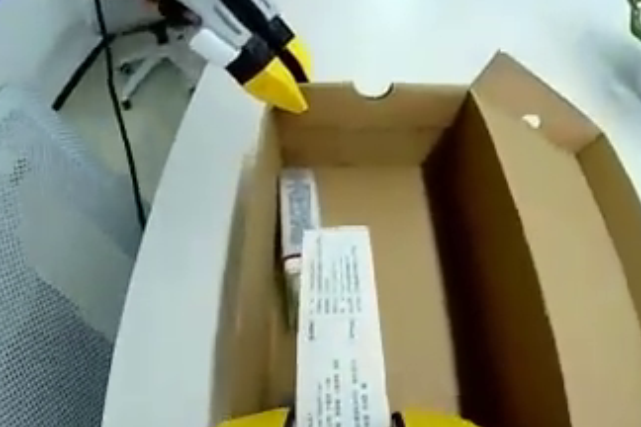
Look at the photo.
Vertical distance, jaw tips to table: 13.1 cm
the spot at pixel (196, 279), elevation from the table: 0.0 cm
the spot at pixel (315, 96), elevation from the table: 8.0 cm
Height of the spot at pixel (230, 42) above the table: 13.9 cm
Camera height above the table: 26.7 cm
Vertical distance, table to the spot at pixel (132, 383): 0.0 cm
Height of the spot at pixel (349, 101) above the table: 7.6 cm
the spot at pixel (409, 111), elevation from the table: 6.7 cm
